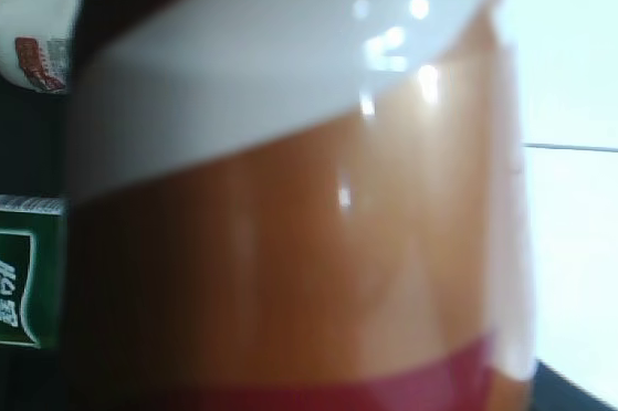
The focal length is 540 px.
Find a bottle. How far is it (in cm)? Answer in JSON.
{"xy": [8, 235], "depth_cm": 14.6}
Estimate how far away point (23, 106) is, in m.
0.232
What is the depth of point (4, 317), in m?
0.144
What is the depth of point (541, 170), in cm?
34.5
